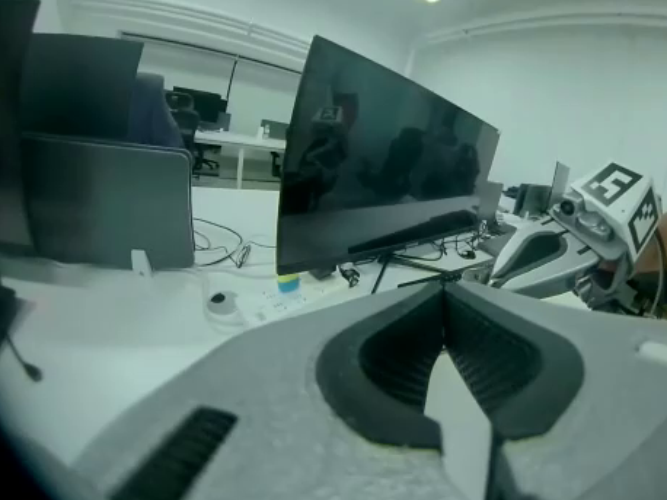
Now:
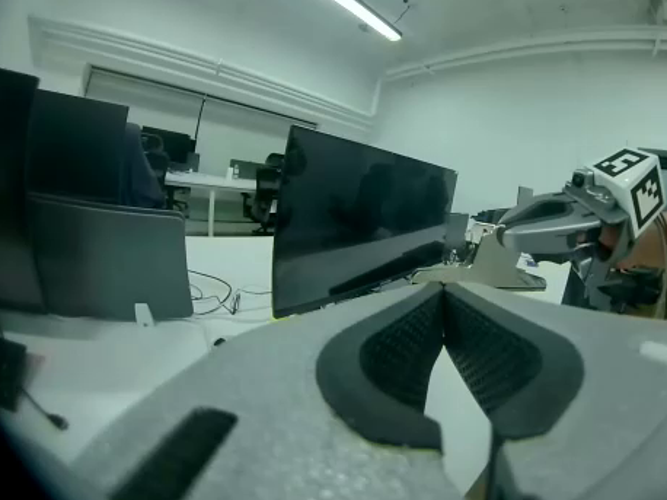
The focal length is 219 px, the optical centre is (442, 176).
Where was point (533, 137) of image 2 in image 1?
[576, 113]
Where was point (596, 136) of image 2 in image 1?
[643, 118]
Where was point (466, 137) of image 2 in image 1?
[503, 107]
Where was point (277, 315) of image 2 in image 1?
[282, 272]
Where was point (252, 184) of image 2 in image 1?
[282, 144]
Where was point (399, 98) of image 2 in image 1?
[435, 63]
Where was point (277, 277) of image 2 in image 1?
[283, 233]
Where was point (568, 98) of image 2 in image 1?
[617, 74]
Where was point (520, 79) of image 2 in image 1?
[566, 49]
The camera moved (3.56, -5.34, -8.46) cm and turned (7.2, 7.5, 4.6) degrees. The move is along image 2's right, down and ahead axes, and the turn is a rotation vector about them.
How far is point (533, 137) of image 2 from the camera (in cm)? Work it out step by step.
Same point in image 1: (576, 113)
Lens distortion: too large to triangulate
Depth ≈ 243.7 cm
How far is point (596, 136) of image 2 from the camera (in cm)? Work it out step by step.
Same point in image 1: (643, 118)
Lens distortion: too large to triangulate
Depth ≈ 207.5 cm
